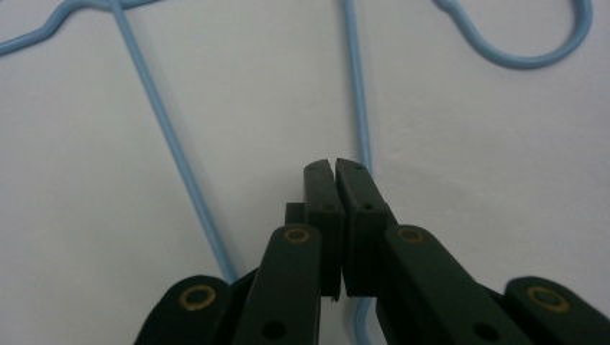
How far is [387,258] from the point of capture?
6.7 centimetres

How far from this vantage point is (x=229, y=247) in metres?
0.127

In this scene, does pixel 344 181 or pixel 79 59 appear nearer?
pixel 344 181

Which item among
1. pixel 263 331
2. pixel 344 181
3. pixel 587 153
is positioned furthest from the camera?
pixel 587 153

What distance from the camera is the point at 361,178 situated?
0.283 feet

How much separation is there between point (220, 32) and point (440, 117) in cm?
10.6

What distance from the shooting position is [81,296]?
0.128 metres

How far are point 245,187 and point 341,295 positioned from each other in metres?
0.058

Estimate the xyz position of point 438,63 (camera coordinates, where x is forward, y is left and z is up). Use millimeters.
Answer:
(134, -57, 46)

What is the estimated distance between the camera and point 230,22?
147 mm

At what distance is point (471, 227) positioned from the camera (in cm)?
12.0

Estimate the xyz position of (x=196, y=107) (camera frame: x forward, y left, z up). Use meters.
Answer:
(0.140, 0.048, 0.029)

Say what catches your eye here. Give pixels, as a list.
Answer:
- crossed hangers (358, 92)

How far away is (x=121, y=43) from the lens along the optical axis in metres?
0.150

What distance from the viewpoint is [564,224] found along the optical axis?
0.383 ft

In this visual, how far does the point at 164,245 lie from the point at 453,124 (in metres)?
0.129

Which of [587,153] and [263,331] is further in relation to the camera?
[587,153]

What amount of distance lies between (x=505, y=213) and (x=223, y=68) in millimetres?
133
